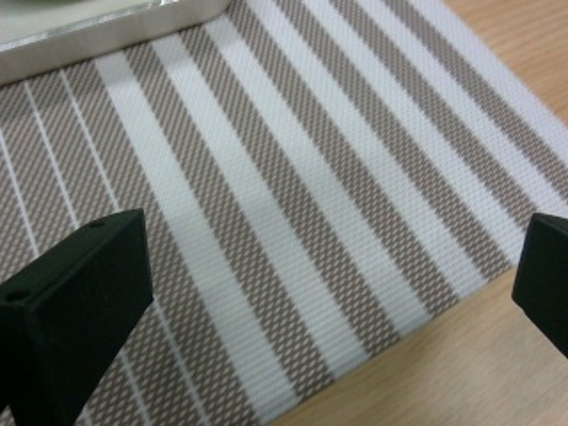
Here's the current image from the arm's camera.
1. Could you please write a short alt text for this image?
Close-up of a striped mat on a wooden surface between two black gripper fingers.
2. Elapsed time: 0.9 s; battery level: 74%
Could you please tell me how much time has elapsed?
The elapsed time is 0.9 s.
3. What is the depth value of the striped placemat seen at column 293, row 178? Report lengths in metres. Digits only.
0.131
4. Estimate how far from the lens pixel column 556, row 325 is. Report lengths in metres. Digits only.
0.076
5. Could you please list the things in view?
Striped placemat, wooden surface, silvery tray edge, black gripper fingers.
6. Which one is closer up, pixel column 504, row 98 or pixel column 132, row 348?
pixel column 132, row 348
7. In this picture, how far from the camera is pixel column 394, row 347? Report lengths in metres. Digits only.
0.109
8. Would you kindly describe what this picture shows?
A brown and white striped woven mat lies on a wooden surface, with part of a pale, silvery-edged tray at the top left and two black gripper fingers at the sides.
